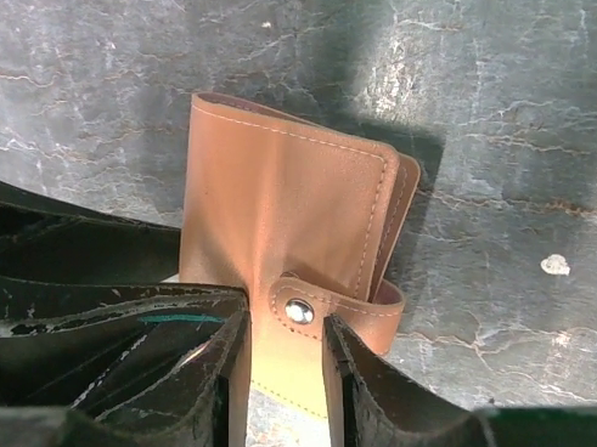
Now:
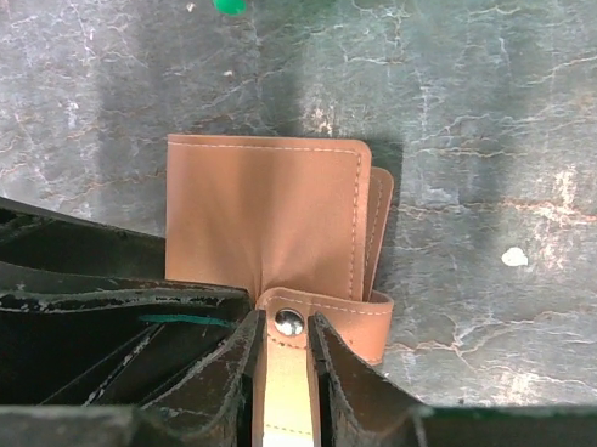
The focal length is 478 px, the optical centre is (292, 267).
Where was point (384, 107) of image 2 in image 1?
[432, 81]
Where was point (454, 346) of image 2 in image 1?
[474, 345]
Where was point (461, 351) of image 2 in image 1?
[481, 351]
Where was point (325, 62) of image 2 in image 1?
[372, 22]
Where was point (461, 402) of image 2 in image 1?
[474, 400]
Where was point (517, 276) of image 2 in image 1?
[555, 285]
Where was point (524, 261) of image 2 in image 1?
[565, 271]
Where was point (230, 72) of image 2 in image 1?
[269, 24]
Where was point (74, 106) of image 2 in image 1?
[111, 46]
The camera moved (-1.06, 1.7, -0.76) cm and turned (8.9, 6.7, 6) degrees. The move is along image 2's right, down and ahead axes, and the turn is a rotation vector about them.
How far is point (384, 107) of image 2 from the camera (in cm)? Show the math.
Same point in image 1: (432, 81)
Lens distortion: small
With the camera's turn undone = (432, 81) rotated by (-8.9, -6.7, -6) degrees = (353, 156)
Parallax in y = 156 - 107 = 49 px
Pixels from centre = 156 - 267 = -111 px
Depth = (focal length · move down - pixels from centre · move ahead) / parallax = (478 · 1.7 - (-111) · (-0.76)) / 49 = (812.6 - 84.36) / 49 = 728.24 / 49 = 14.9 cm
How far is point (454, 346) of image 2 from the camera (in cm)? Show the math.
Same point in image 1: (474, 345)
Lens distortion: small
With the camera's turn undone = (474, 345) rotated by (-8.9, -6.7, -6) degrees = (428, 402)
Parallax in y = 402 - 346 = 56 px
Pixels from centre = 402 - 267 = 135 px
Depth = (focal length · move down - pixels from centre · move ahead) / parallax = (478 · 1.7 - 135 · (-0.76)) / 56 = (812.6 - (-102.6)) / 56 = 915.2 / 56 = 16.3 cm
